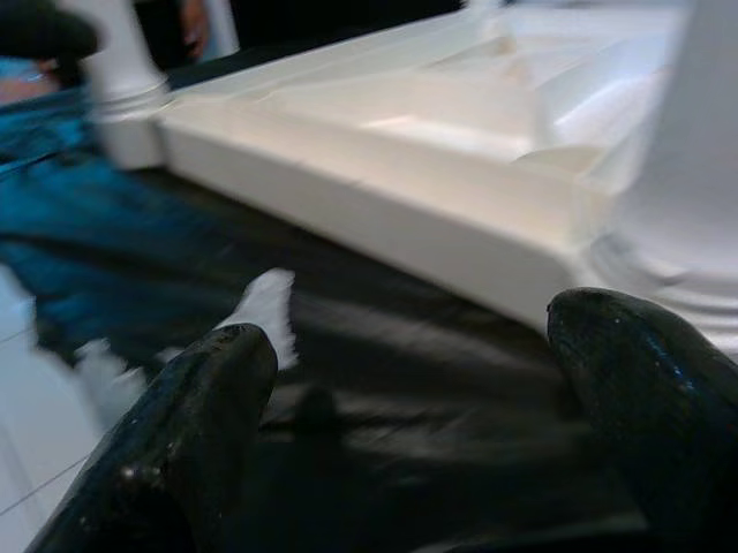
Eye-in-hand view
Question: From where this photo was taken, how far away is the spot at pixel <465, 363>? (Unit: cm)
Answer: 13.6

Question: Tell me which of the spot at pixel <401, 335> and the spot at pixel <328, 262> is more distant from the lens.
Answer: spot at pixel <328, 262>

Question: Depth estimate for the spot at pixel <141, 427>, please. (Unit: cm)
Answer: 6.4

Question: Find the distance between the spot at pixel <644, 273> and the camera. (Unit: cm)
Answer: 10.7

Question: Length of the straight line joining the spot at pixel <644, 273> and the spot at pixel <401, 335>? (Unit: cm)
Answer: 6.9

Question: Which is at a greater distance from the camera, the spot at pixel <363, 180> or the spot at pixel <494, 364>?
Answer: spot at pixel <363, 180>

